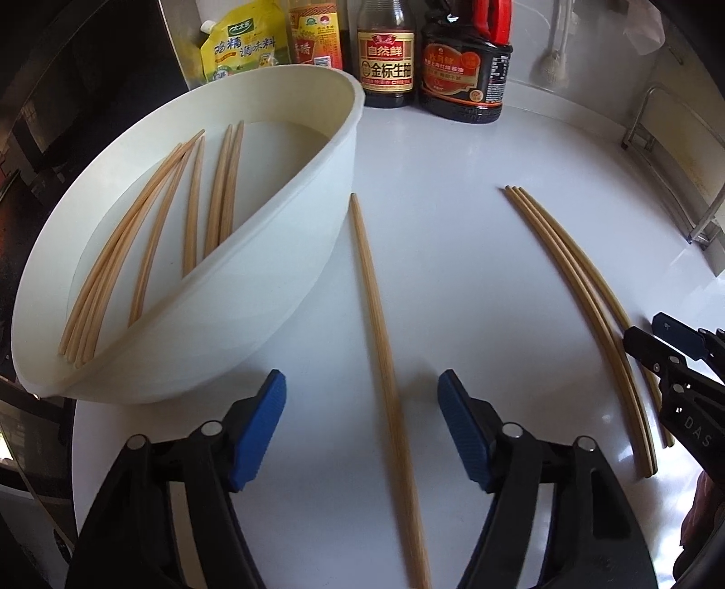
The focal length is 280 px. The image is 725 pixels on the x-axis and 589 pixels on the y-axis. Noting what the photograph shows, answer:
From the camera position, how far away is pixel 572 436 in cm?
10.2

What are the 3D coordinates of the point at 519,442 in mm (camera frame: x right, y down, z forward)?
(46, 41, 65)

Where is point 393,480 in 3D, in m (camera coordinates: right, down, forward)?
(0.014, 0.078, 0.104)

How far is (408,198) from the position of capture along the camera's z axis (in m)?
0.183

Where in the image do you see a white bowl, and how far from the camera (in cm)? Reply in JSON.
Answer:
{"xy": [290, 290], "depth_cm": 10.9}

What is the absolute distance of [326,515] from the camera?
97 mm

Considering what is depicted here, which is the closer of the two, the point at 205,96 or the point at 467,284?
the point at 467,284

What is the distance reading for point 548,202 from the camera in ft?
0.588

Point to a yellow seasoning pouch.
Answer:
(240, 45)

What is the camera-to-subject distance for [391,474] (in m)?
0.105

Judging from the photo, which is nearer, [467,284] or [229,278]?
[229,278]

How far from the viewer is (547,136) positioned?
0.239 m

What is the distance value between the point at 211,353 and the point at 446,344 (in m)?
0.105

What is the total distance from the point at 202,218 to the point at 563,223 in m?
0.263

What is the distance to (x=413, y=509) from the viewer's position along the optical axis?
0.096 metres

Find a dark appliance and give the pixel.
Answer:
(90, 90)

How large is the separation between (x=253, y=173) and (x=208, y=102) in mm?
134

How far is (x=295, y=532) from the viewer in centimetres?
9.2

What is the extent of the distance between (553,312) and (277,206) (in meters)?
0.154

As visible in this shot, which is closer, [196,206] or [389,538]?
[389,538]
